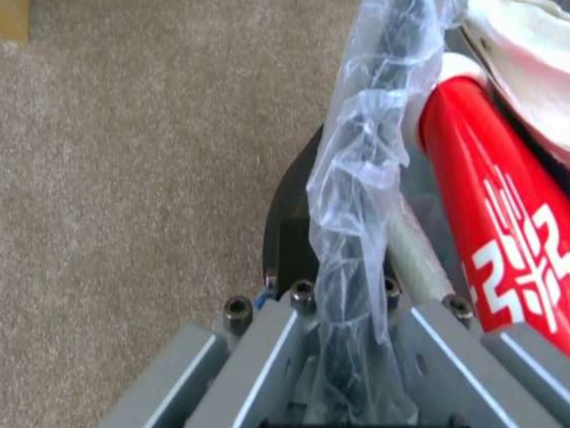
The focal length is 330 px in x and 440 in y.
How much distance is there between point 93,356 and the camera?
34.0cm

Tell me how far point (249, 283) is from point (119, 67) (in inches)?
9.84

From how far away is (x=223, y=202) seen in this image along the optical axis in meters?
0.400

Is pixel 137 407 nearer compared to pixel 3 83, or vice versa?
pixel 137 407

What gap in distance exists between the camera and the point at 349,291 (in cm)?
10.0

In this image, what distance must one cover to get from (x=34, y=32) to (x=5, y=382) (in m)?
0.288

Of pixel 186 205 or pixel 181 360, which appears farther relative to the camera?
pixel 186 205

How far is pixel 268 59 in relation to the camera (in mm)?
448

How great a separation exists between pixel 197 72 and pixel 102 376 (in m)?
0.283

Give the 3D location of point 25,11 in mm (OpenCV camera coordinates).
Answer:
(-297, -174, 378)

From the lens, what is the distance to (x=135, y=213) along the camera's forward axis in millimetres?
374

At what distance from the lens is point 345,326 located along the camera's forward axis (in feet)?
0.324

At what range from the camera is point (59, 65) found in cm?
38.3

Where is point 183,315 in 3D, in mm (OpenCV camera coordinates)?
(-113, 84, 367)

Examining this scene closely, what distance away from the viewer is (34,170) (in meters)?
0.358

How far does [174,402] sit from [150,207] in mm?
338

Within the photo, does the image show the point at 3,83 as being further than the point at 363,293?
Yes

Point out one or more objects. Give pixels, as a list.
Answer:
- red wrapper [508, 237]
- liner [362, 169]
